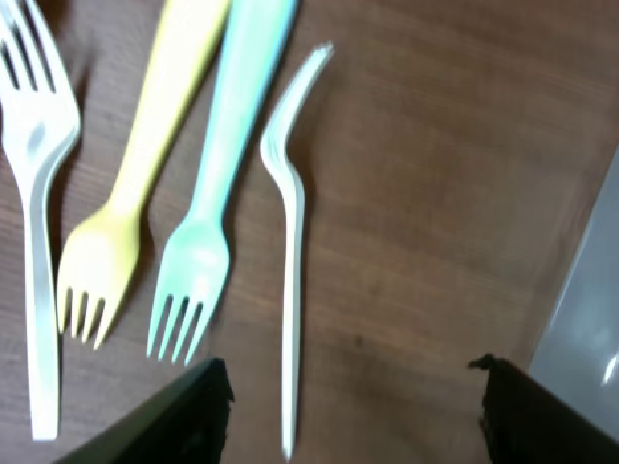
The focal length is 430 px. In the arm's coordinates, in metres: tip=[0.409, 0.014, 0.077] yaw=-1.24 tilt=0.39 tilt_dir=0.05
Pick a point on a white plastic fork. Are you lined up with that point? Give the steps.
White plastic fork: pixel (290, 253)
Where the gripper would land: (334, 287)
Offset right in the picture ≈ -0.018 m
Offset up in the picture ≈ 0.016 m
Picture right, in the arm's axes = (cos(yaw), sin(yaw)) = (cos(-1.24), sin(-1.24)) = (0.325, -0.946)
Picture up, in the arm's axes = (-sin(yaw), cos(yaw)) = (0.946, 0.325)
Move = offset right × picture right + offset up × picture up = -0.018 × (0.325, -0.946) + 0.016 × (0.946, 0.325) = (0.009, 0.022) m
Target = tip + move = (0.409, 0.014) + (0.009, 0.022) = (0.418, 0.036) m
Distance to move = √(0.009² + 0.022²) = 0.024 m
Lined up (within 0.02 m)? 0.024 ≥ 0.02, so no
